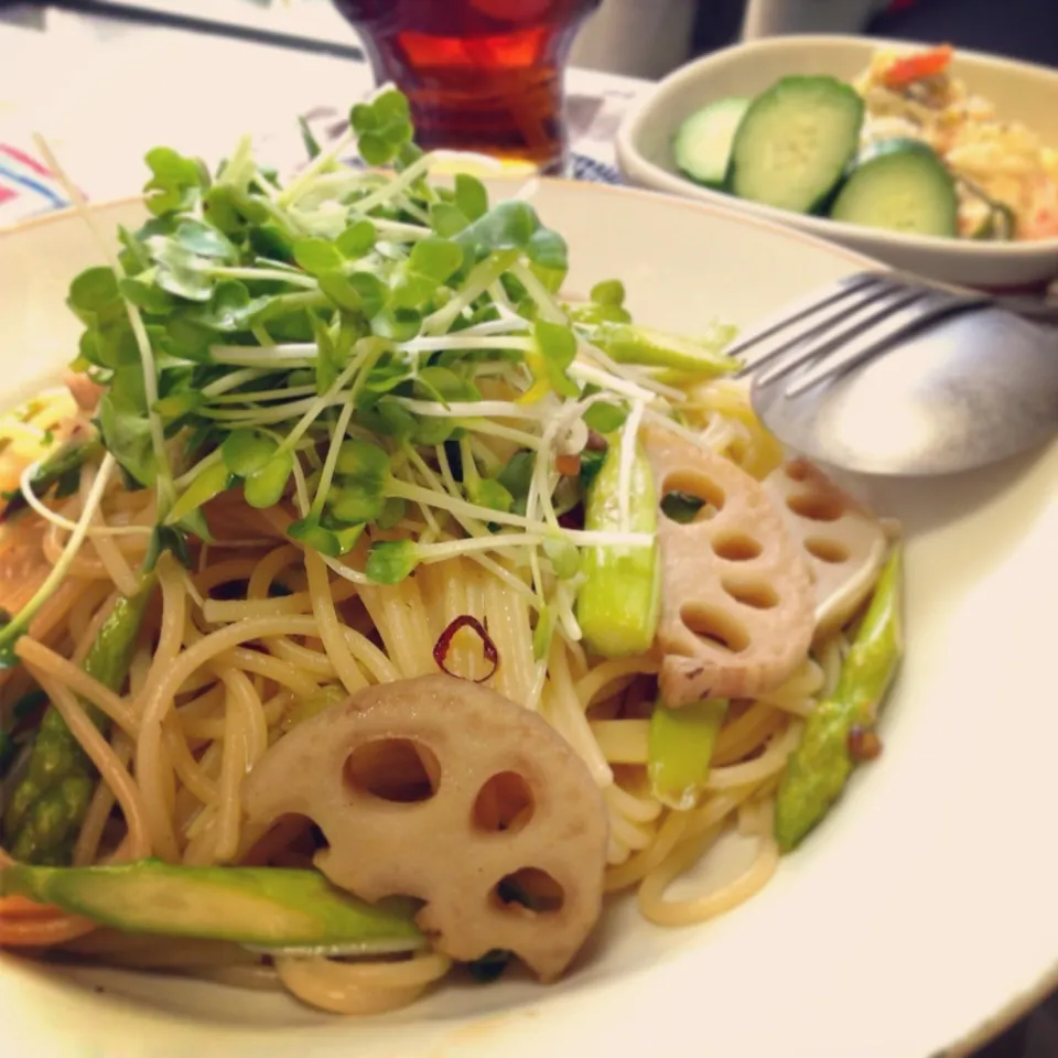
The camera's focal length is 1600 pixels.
Confirm or deny: the cucumber slice @ (796, 142) is wider than 2 cm.
[a] No [b] Yes
b
How long is the asparagus spear @ (843, 715) from one end to the other?
[a] 5.0 cm [b] 9.9 cm
a
What distance separates the fork tines @ (843, 326) from the camera?
[a] 28.8 cm [b] 42.3 cm
a
